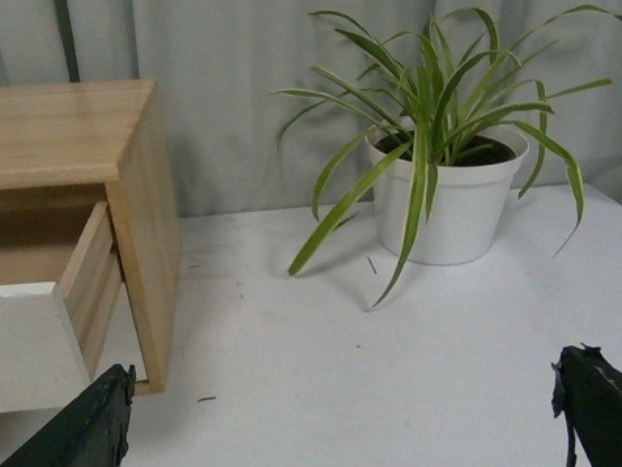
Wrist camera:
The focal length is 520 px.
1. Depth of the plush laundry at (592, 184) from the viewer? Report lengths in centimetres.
not visible
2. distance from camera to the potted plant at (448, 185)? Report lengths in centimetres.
approx. 55.6 cm
